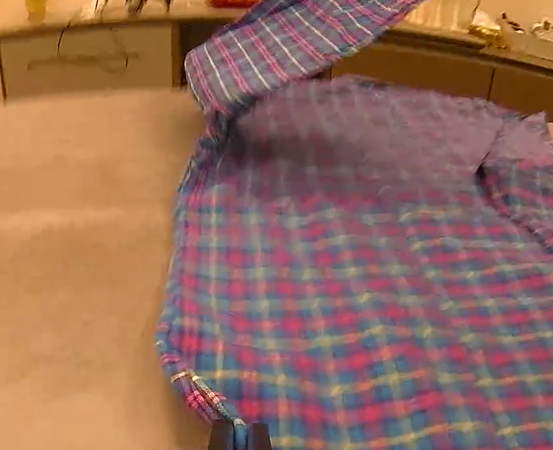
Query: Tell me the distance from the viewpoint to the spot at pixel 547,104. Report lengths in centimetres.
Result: 160.2 cm.
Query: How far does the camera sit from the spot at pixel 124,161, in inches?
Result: 16.4 in.
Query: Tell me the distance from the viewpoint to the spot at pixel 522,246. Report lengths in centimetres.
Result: 32.8 cm.
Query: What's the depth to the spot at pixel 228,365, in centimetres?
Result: 22.1 cm.
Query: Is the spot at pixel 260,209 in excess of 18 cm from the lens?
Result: Yes.
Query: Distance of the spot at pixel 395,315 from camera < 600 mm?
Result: Yes.
